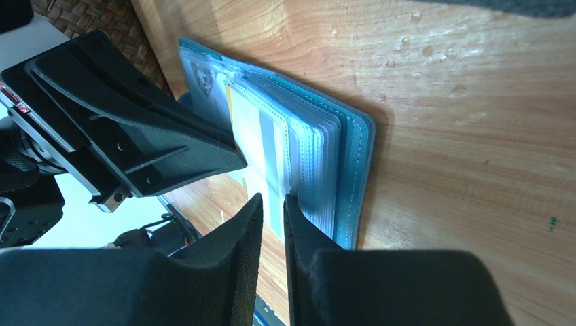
<question>Give the depth of pixel (172, 77) relative to the camera.</question>
<answer>~0.271 m</answer>
<question>Let me know the depth of pixel (380, 14).</question>
<answer>~0.087 m</answer>
<question>Where along the depth axis is pixel (165, 16), counting from the camera?</question>
<answer>~0.222 m</answer>
<question>Measure how far pixel (176, 187) and pixel (182, 115) are from each other.</question>
<answer>~0.048 m</answer>
<question>Give the depth of pixel (182, 115) relative to the camera.</question>
<answer>~0.181 m</answer>
<question>quick q: pixel (152, 147) under 0.08 m from the cam? Yes or no?</question>
<answer>no</answer>
<question>Depth estimate for pixel (176, 187), please.</question>
<answer>~0.193 m</answer>
